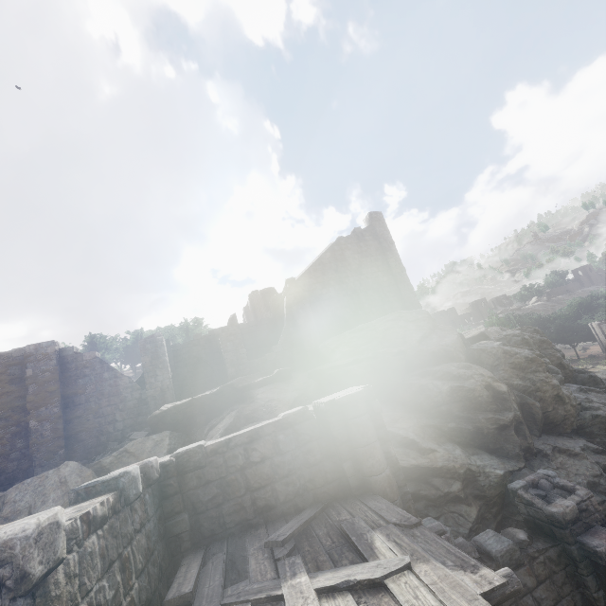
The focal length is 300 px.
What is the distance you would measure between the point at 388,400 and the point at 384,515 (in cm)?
971

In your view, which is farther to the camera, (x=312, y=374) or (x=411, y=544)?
(x=312, y=374)

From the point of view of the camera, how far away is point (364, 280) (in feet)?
80.8

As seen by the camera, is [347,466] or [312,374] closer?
[347,466]

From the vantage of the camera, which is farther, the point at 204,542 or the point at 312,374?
the point at 312,374

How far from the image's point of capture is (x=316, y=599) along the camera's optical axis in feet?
11.8

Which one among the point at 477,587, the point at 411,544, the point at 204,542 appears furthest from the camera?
the point at 204,542

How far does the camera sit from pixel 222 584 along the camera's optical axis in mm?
4551

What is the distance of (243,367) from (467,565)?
16.6 meters

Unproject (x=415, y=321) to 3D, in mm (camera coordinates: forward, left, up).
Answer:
(18234, -6752, -1111)

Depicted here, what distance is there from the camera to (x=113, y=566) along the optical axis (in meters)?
3.64

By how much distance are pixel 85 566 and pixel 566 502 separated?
33.6ft

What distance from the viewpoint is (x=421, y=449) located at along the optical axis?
10.8 meters

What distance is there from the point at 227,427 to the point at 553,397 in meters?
15.5

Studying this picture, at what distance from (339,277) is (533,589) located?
19.2 m

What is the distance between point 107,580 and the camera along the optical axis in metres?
3.45

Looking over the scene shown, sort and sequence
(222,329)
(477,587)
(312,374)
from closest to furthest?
1. (477,587)
2. (312,374)
3. (222,329)

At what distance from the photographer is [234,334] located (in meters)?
19.8

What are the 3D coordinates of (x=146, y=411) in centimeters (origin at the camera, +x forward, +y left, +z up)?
(1725, 892, -617)

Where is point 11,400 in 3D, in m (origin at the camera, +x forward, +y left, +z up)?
(15.68, 15.07, -5.02)

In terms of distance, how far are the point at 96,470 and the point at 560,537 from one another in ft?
51.2

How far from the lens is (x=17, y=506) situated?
11.0 meters

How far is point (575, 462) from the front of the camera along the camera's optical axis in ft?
41.2
